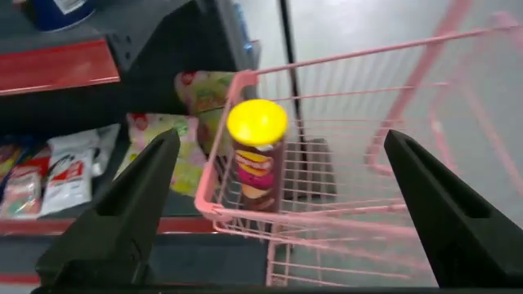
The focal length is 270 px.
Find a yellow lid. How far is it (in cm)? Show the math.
Location: (257, 119)
Endpoints: (227, 122), (287, 122)
Size in the image = 287 - 227 = 60 px
Actual size ~ 6.6 cm
Depth = focal length * actual size / size in the image = 270 * 6.6 / 60 = 29.7 cm
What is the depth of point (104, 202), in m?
0.08
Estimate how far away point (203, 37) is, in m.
0.54
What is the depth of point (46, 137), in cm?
85.2
